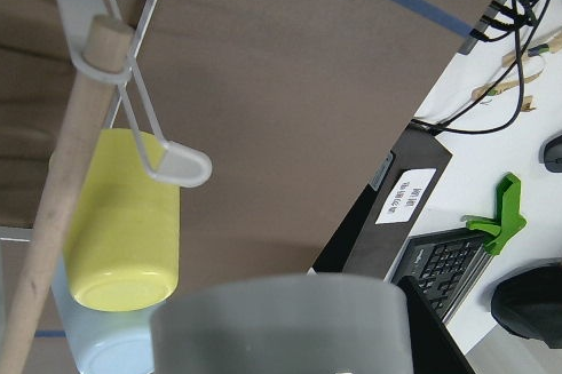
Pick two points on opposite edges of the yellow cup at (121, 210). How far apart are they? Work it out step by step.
Physical size ≈ 9.9 cm
Edges: (121, 129), (121, 310)
Size in the image = 310 − 129 = 181 px
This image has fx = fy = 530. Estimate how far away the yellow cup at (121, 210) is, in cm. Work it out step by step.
Distance = focal length × physical size / size in the image = 530 × 9.9 / 181 = 29.0 cm
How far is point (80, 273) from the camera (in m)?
0.267
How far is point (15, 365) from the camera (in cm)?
26.3
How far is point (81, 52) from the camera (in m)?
0.176
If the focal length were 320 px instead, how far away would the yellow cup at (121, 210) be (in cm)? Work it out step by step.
Distance = focal length × physical size / size in the image = 320 × 9.9 / 181 = 17.5 cm
